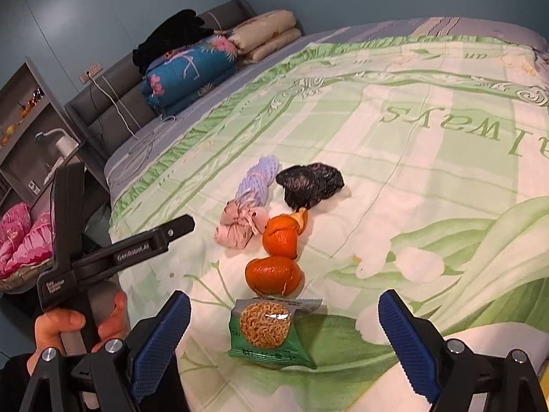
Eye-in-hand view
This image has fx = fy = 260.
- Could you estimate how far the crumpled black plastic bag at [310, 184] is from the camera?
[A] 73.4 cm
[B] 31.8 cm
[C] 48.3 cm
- [B] 31.8 cm
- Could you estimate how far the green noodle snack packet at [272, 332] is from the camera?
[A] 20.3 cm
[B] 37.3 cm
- [A] 20.3 cm
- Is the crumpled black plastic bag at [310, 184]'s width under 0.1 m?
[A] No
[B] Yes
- [B] Yes
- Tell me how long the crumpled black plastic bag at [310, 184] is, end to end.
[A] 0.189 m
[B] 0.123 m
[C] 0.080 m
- [C] 0.080 m
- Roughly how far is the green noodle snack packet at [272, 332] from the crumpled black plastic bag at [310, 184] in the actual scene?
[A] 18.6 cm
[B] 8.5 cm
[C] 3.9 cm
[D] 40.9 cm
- [A] 18.6 cm
